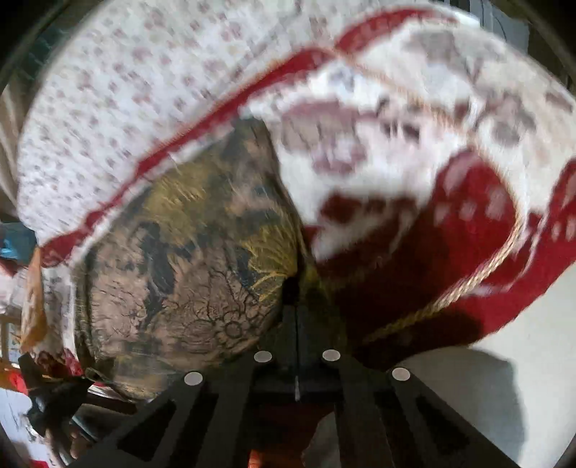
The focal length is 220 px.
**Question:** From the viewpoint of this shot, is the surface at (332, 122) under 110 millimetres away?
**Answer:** no

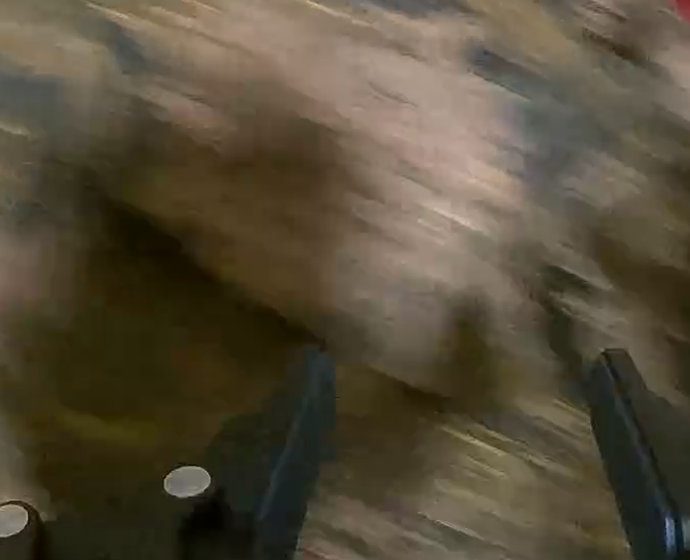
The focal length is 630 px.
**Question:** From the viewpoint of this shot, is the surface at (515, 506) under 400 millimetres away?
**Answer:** yes

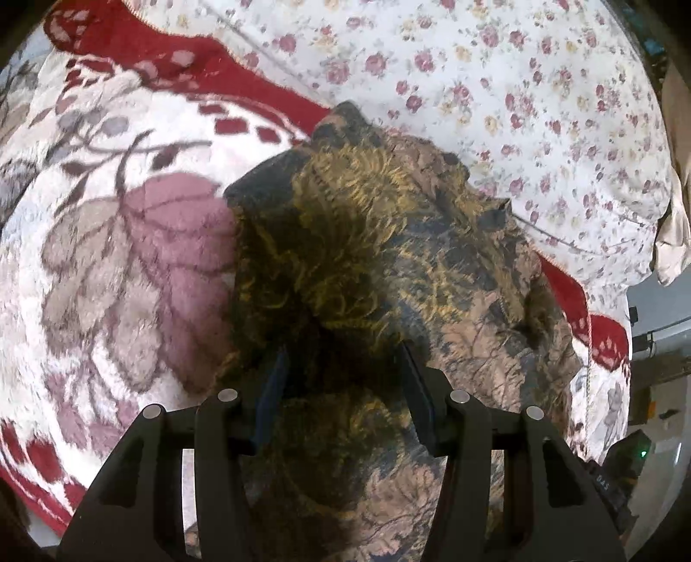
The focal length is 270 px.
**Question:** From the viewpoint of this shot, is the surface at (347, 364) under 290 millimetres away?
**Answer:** yes

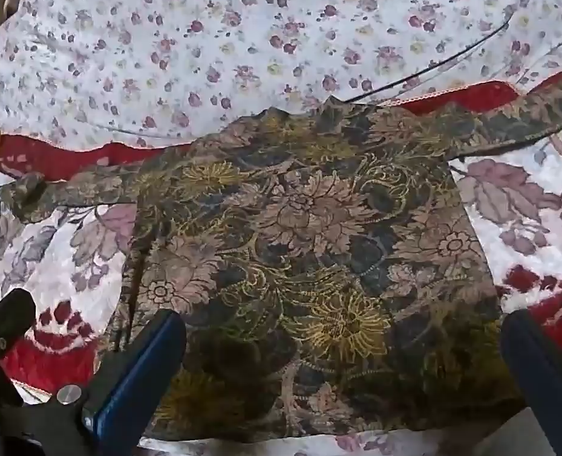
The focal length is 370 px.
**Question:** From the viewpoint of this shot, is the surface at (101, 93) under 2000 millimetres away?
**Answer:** yes

